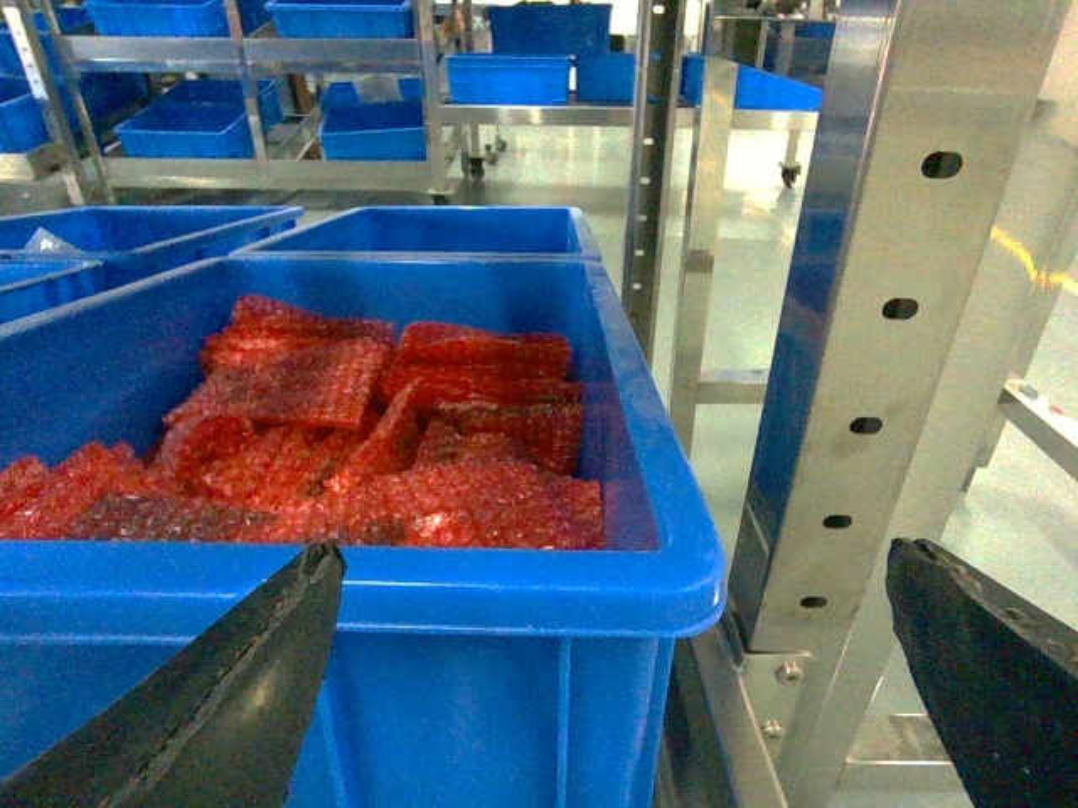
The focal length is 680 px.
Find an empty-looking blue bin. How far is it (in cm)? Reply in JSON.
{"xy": [376, 226], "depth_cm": 101.6}
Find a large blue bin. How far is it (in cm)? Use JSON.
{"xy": [496, 677], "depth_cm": 18.9}
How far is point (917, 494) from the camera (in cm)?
31.3
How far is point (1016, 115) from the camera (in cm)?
20.9
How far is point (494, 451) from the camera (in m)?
0.48
